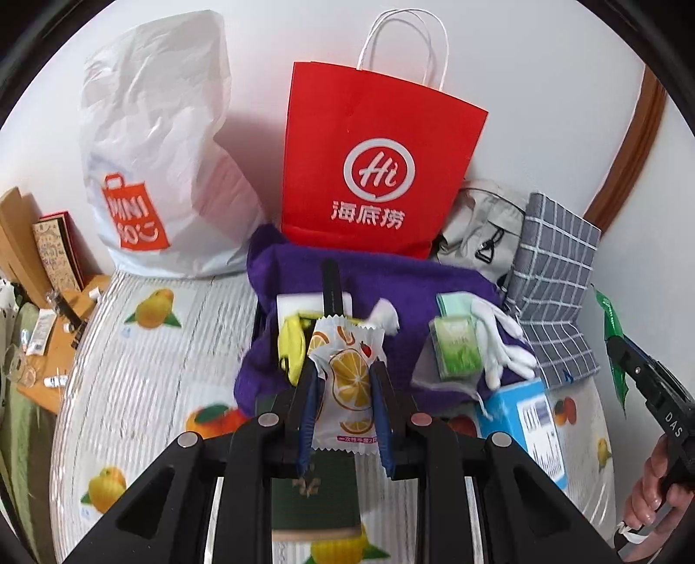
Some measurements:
**Question:** Is it pixel (x=407, y=110) or pixel (x=298, y=197) that's closer to the camera?
**Answer:** pixel (x=407, y=110)

**Question:** Verify: pixel (x=408, y=268) has smaller depth from the camera than pixel (x=358, y=203).
**Answer:** No.

**Question:** Can you tell how far pixel (x=166, y=424) is from the camera (mm)? Just the number.
**Answer:** 209

**Question:** Estimate how far pixel (x=298, y=197) lies from pixel (x=407, y=110) in the physical scene. Give it in mm. Just the number.
**Answer:** 171

**Question:** Would you say pixel (x=187, y=251) lies more than 170 mm from where the camera is?
**Answer:** Yes.

**Question:** Give an estimate of the distance between pixel (x=187, y=251) and pixel (x=166, y=424). Give it in mm. Just the number.
**Answer:** 193

**Question:** What is the direct line distance between pixel (x=408, y=268) and pixel (x=429, y=380) (mm)? Just the number.
**Answer:** 168

